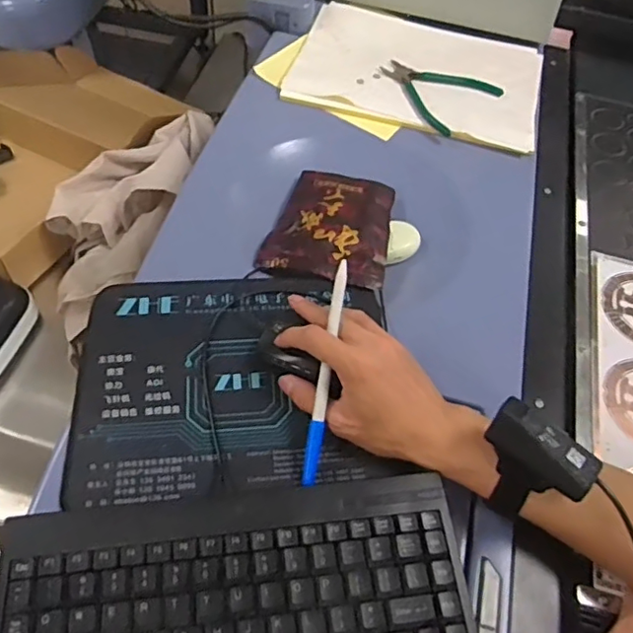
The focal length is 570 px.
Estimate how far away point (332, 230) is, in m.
0.576
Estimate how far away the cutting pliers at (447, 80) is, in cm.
72.3
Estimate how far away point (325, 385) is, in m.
0.436
